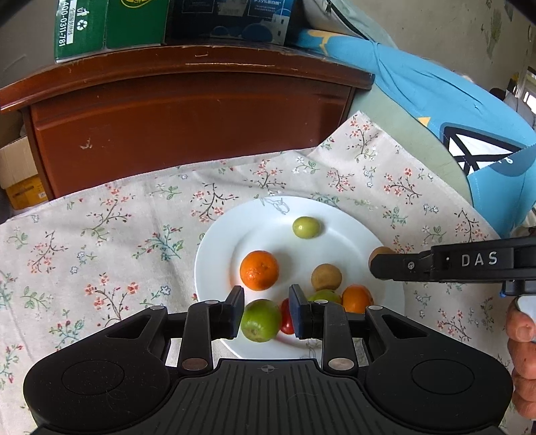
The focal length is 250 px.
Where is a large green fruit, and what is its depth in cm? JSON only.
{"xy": [260, 320], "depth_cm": 15.9}
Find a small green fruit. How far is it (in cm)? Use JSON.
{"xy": [306, 228], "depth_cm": 25.1}
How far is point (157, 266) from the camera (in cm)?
20.9
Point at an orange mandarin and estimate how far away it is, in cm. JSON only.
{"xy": [258, 270], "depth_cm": 19.5}
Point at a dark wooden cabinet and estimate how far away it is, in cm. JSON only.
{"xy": [188, 120], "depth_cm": 25.6}
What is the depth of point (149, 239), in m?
0.228
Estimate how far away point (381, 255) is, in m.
0.172
